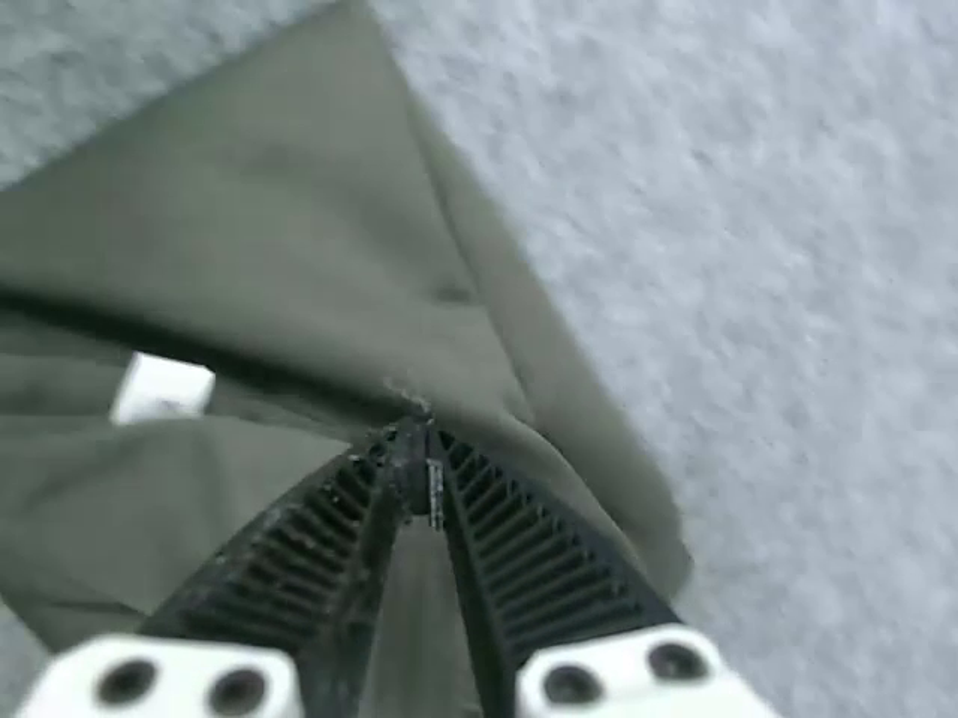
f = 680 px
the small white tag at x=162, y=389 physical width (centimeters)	1.4
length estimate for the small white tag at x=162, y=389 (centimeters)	1.9
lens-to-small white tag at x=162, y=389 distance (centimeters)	15.3
